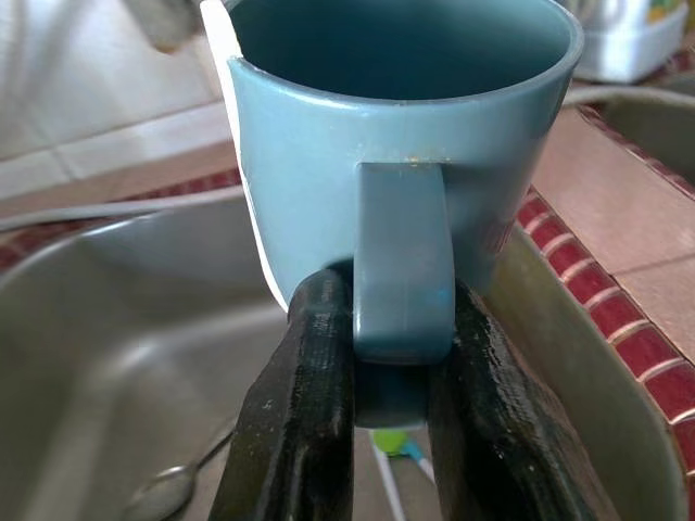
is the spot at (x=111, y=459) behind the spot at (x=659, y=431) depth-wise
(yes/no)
yes
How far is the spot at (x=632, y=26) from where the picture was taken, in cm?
approx. 30.2 cm
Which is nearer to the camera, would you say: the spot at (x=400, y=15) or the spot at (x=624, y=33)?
the spot at (x=400, y=15)
